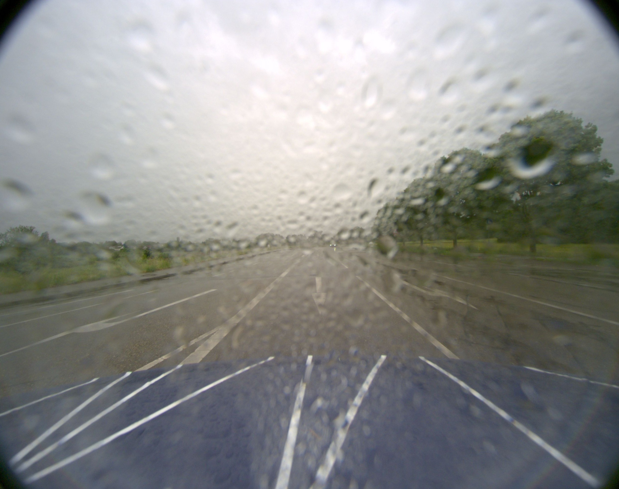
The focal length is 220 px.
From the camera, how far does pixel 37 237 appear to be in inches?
1180

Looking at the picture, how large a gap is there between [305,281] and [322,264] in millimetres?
6627

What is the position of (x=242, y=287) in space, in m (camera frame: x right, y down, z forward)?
(-2.74, 1.62, 8.67)

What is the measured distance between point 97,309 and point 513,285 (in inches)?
521

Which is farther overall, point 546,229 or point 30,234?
point 546,229

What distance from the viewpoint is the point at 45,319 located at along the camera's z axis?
571 cm

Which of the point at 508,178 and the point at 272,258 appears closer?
the point at 508,178

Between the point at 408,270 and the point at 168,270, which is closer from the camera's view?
the point at 408,270

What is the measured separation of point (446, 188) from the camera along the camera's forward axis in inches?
998

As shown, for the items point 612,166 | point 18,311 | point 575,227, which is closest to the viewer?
point 18,311

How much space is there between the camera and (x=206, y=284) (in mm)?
9748

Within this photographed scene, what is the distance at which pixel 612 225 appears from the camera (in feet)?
115

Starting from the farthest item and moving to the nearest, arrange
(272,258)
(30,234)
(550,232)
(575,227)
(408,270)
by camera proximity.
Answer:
(550,232), (575,227), (30,234), (272,258), (408,270)

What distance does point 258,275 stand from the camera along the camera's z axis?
1178 cm

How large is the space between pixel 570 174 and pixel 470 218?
37.3 feet

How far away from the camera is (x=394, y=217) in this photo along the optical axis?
3739 cm

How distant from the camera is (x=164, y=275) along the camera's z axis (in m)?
12.8

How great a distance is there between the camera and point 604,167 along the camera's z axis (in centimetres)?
1412

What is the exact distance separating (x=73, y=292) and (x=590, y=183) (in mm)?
29172

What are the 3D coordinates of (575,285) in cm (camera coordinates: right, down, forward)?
(875, 129, 719)

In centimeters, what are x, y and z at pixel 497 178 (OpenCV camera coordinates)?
(1500, -550, 1746)

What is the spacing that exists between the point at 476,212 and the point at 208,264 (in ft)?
97.3

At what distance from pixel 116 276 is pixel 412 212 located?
35.3 meters
